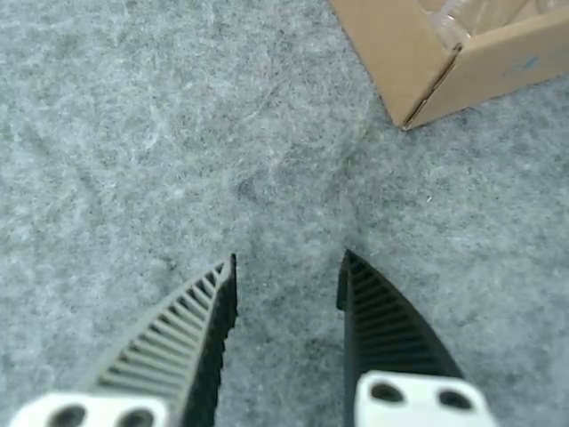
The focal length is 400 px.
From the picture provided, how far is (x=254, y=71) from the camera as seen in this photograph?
185 mm

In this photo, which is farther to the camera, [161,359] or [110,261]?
[110,261]

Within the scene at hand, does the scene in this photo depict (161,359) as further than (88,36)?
No

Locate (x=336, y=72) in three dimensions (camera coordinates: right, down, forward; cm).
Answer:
(2.4, -6.7, 18.7)

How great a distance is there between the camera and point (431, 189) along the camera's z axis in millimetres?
173

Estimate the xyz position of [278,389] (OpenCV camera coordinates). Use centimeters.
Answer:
(-0.2, 6.5, 15.3)

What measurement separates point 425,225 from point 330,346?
0.064 m

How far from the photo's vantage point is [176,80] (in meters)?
0.183

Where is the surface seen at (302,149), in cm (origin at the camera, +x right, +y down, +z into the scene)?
(0.8, -3.0, 17.6)

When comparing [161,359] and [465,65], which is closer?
[161,359]

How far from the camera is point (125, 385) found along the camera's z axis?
0.080 m

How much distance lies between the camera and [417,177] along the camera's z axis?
175 millimetres

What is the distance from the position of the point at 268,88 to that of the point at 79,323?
127 millimetres

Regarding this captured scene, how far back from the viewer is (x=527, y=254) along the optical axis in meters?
0.167

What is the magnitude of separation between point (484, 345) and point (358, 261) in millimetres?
68

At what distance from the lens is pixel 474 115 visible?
0.183m

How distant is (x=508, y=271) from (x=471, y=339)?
0.106 ft

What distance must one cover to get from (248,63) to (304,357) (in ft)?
0.431

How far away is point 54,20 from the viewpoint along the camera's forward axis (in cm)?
19.1

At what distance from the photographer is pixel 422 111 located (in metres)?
0.171

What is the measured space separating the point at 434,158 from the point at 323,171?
0.050 metres
